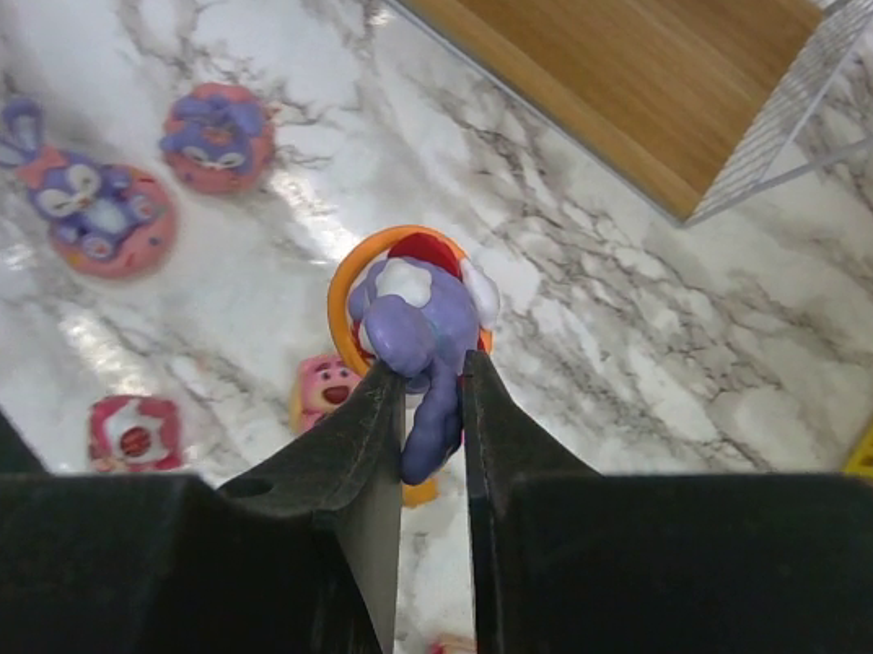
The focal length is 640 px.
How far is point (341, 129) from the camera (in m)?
0.378
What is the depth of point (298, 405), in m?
0.332
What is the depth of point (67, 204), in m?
0.308
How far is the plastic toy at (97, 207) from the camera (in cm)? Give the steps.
Real size: about 11.9 cm
Edge pixels: (1, 113), (156, 265)
Apparent size = sqrt((156 - 1)^2 + (265 - 113)^2) = 217 px
Depth = focal length * real size / apparent size = 640 * 11.9 / 217 = 35.1 cm
